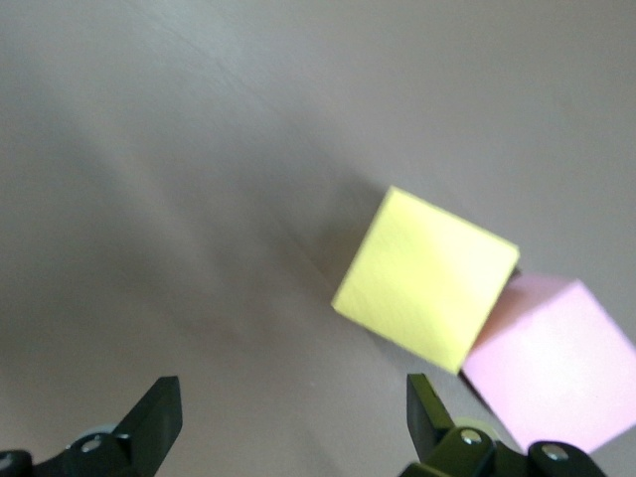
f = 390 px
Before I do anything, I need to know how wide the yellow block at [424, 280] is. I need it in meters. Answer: 0.061
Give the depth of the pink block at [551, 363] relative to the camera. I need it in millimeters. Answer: 160
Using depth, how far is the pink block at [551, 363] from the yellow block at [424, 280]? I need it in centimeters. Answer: 6.2
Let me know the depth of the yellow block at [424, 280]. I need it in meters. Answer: 0.166
